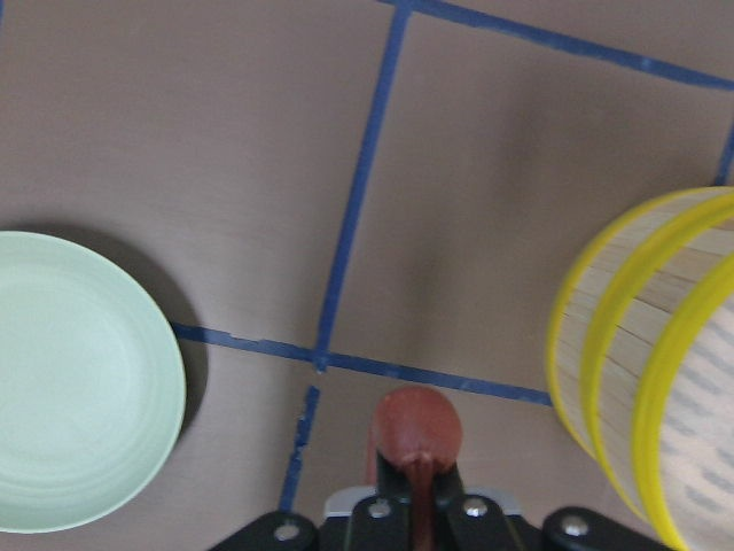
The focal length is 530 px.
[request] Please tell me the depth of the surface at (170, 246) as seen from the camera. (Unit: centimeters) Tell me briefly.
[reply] About 35.3 cm from the camera.
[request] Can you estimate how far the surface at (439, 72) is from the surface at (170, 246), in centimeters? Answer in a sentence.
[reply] That's roughly 21.1 cm.
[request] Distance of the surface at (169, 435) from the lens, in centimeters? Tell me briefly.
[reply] Somewhere near 35.1 cm.
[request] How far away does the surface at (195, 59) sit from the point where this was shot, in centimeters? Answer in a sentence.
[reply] That's 33.6 cm.
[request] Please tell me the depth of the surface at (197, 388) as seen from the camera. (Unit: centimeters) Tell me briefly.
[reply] About 37.0 cm from the camera.
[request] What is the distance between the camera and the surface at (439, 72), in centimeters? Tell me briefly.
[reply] Somewhere near 34.7 cm.
